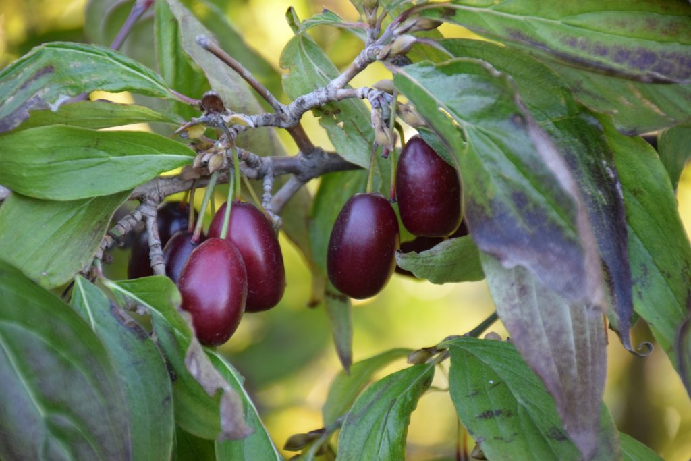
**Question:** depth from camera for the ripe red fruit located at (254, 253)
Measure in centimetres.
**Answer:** 18.9 centimetres from the camera.

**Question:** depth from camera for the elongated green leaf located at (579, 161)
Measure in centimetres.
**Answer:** 17.5 centimetres from the camera.

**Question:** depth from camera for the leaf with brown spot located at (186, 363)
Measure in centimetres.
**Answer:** 16.2 centimetres from the camera.

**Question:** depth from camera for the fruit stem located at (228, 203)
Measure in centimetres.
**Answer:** 18.9 centimetres from the camera.

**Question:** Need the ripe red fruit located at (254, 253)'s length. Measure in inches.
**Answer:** close to 0.8 inches

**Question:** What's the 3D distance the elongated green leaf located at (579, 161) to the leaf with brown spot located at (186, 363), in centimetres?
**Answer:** Straight line: 7.2 centimetres.

